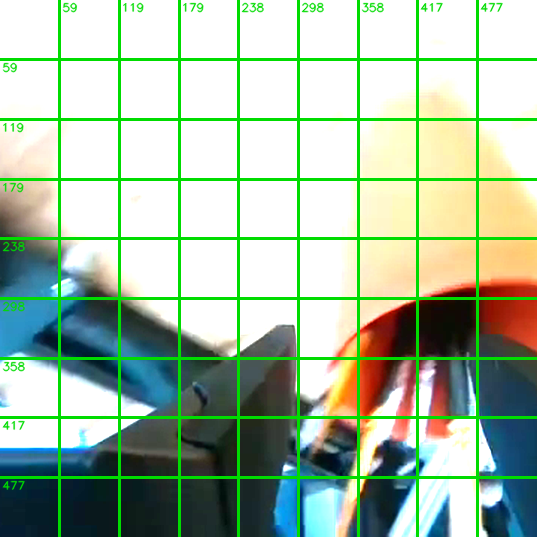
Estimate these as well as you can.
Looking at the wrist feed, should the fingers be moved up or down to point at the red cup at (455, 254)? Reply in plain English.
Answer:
Shift up.
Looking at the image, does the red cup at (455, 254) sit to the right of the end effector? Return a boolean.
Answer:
true
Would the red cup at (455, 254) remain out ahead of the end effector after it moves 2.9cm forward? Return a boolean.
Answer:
false
